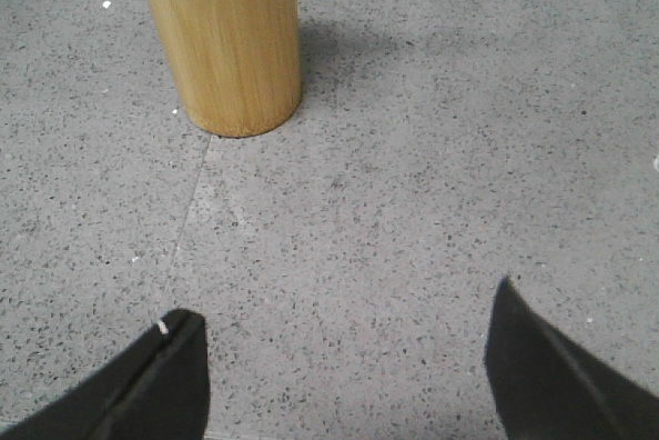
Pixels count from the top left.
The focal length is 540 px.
Distance from the fingertips to the wooden cylinder: 20.8 centimetres.
